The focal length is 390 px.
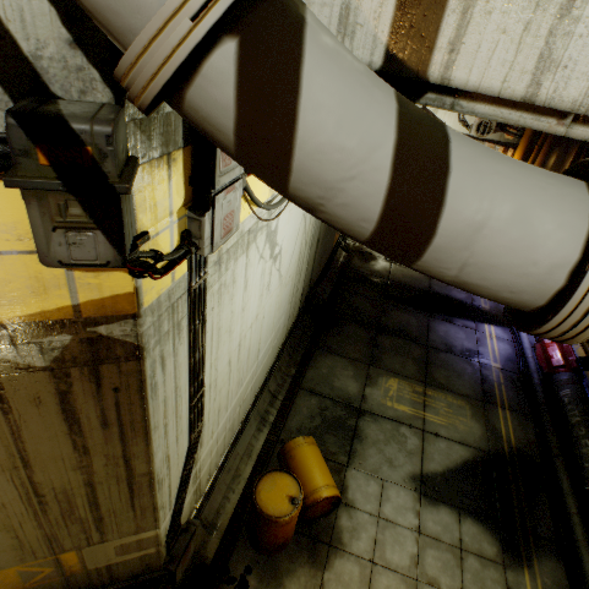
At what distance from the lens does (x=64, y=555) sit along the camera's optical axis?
15.3 feet

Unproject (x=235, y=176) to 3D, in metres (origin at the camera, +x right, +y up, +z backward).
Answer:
(-0.50, 1.03, -3.35)

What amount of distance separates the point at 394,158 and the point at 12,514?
4.77m

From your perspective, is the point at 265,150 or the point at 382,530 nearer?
the point at 265,150

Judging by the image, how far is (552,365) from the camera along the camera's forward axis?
10429mm

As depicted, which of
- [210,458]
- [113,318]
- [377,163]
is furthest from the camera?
[210,458]

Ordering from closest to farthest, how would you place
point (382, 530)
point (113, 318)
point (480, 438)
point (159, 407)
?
point (113, 318) < point (159, 407) < point (382, 530) < point (480, 438)

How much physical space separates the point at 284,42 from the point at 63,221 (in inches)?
63.3

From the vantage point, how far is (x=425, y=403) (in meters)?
9.67

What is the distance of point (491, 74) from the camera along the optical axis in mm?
1425

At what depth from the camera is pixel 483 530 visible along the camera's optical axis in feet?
24.4

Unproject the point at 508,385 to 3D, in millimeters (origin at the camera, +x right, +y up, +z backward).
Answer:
(5833, -2424, -10564)

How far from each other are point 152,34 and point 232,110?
255 mm

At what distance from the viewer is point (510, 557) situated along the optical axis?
7126 mm

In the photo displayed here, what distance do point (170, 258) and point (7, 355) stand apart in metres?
1.28

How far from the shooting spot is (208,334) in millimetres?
4488

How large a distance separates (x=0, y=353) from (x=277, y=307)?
5.05 metres

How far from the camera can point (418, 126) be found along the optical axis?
1149 millimetres

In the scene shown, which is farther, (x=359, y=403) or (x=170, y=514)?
(x=359, y=403)

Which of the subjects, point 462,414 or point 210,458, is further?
point 462,414

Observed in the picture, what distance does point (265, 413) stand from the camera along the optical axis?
877 centimetres

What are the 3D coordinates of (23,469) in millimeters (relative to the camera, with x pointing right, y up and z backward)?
(-2345, -1507, -3631)

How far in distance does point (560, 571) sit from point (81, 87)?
971 cm
